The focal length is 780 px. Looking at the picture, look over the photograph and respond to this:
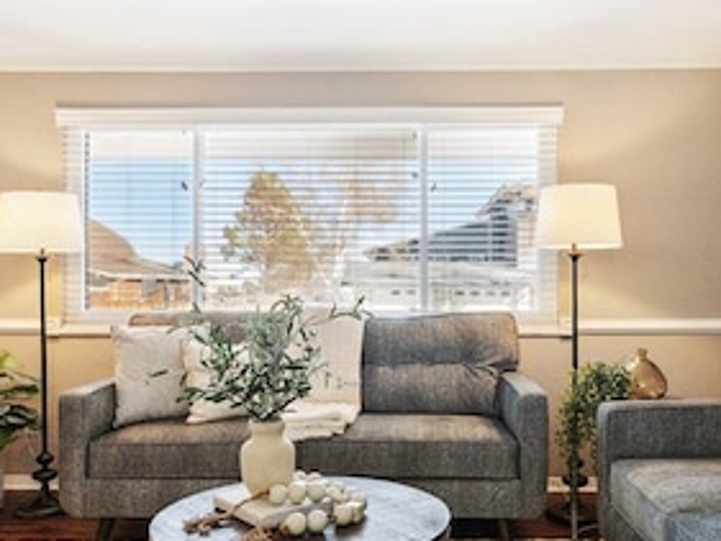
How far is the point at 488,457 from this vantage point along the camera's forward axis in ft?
9.97

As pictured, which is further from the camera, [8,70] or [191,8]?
[8,70]

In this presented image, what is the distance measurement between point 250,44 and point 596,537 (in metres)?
2.81

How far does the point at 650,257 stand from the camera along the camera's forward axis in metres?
4.12

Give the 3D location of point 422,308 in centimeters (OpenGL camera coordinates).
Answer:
(34, -21, -417)

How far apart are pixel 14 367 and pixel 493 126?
2.84m

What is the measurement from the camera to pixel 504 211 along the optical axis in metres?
4.18

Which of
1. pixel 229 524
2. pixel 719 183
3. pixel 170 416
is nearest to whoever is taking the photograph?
pixel 229 524

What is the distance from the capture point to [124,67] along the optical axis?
431 centimetres

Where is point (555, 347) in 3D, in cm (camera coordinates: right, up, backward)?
(105, -42, -411)

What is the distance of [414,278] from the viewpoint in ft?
13.7

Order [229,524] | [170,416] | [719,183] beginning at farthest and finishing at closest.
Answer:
[719,183], [170,416], [229,524]

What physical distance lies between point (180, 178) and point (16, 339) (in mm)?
1238

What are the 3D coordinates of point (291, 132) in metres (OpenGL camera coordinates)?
(-0.37, 0.74, -4.25)

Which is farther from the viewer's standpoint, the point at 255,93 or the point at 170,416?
the point at 255,93

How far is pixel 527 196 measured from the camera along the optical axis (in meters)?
4.18

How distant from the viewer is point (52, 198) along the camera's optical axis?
3.86m

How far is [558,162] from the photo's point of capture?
417 cm

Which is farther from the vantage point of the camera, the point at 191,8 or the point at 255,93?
the point at 255,93

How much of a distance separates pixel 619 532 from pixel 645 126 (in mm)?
2372

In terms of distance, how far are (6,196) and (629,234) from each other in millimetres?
3173

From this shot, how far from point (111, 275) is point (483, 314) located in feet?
6.66

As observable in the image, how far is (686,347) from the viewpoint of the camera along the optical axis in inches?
161
